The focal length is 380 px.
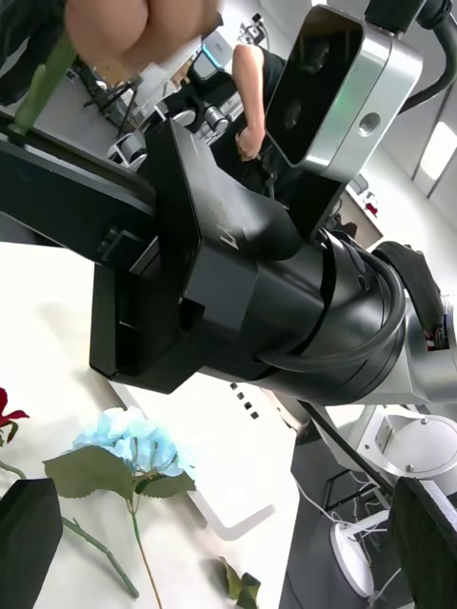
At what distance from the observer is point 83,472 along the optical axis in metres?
0.419

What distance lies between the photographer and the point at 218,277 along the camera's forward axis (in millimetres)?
103

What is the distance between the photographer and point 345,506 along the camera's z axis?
313.9cm

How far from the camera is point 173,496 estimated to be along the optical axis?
553 mm

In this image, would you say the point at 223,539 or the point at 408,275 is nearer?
the point at 408,275

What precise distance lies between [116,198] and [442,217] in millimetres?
5293

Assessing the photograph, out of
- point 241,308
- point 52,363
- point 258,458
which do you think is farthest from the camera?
point 258,458

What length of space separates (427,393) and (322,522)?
2.981 metres

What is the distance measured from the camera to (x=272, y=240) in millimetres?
141

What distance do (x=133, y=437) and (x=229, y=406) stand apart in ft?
1.185

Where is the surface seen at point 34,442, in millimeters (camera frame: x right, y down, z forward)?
(-221, 160, 428)

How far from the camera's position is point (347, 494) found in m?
3.399

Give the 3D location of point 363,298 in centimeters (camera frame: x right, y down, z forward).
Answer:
(5.9, -0.3, 16.2)

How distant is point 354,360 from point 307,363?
0.020 meters

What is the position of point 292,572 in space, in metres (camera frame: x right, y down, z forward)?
(0.364, 1.476, 2.031)

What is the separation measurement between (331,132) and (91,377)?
1.780 feet

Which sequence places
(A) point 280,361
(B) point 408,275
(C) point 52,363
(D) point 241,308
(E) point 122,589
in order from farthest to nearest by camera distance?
(C) point 52,363
(E) point 122,589
(B) point 408,275
(A) point 280,361
(D) point 241,308

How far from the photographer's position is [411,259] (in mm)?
200

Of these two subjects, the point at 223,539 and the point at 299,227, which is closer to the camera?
the point at 299,227

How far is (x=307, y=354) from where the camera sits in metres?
0.151

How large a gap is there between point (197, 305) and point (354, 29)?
3.42 inches

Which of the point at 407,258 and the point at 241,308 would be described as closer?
the point at 241,308

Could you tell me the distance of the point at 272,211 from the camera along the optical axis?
0.157 m
